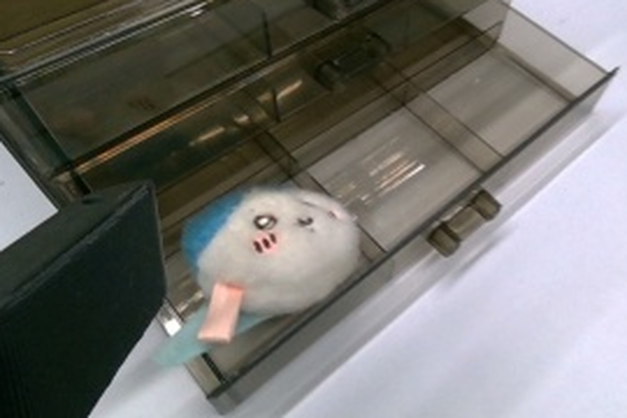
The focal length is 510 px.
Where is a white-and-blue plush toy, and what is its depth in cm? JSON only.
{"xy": [272, 238], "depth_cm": 16.4}
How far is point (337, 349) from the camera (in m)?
0.190
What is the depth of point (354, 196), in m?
0.228
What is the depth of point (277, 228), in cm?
16.8
